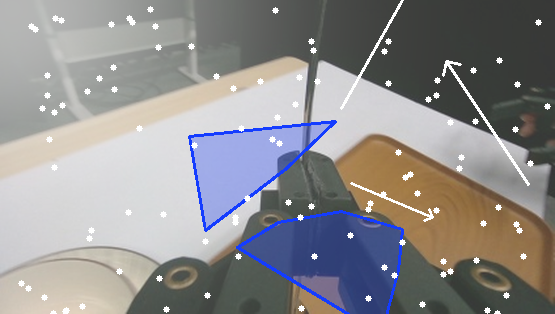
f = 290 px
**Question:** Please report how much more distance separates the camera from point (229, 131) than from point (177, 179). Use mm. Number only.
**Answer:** 90

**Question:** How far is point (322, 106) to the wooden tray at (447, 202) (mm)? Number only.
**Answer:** 268

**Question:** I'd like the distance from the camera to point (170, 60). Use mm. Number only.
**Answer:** 2086

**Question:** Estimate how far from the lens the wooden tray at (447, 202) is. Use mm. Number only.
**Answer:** 386

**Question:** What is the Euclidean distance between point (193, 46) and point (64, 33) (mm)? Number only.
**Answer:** 660

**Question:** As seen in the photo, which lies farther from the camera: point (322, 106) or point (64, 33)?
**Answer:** point (64, 33)

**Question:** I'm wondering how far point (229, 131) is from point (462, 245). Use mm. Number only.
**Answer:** 345

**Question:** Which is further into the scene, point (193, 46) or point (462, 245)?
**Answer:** point (193, 46)

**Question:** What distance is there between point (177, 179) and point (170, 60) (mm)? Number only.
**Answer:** 1997

